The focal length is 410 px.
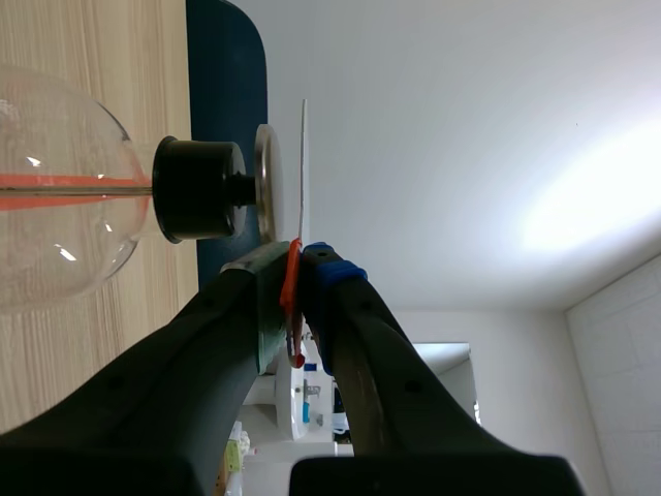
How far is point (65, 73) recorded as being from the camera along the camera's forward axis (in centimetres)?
25.9

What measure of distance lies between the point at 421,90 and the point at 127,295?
3.218 feet

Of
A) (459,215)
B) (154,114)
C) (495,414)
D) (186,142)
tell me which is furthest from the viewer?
(495,414)

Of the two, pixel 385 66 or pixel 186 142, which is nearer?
pixel 186 142

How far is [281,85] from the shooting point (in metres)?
1.078

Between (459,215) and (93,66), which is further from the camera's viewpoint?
(459,215)

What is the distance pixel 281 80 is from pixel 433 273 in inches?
51.94

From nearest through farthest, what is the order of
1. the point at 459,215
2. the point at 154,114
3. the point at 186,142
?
1. the point at 186,142
2. the point at 154,114
3. the point at 459,215

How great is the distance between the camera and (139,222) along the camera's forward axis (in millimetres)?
143

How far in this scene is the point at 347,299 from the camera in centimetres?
9.4

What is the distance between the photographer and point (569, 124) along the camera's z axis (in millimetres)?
1192

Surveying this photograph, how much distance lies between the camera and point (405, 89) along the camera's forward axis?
109.6cm

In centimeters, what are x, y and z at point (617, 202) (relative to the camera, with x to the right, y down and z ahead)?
(106.4, -16.5, 151.2)

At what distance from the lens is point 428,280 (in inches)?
84.31

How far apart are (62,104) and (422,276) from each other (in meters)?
2.049

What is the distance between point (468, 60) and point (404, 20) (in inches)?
8.05

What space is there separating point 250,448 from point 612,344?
200.2 centimetres

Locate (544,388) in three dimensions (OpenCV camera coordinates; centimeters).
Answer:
(122.4, 83.8, 235.0)

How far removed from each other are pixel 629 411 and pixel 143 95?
250.9cm

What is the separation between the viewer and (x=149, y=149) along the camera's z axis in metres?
0.135

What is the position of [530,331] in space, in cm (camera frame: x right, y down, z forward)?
(120.5, 53.3, 249.4)

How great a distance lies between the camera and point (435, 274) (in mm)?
2076

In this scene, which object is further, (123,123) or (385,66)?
(385,66)
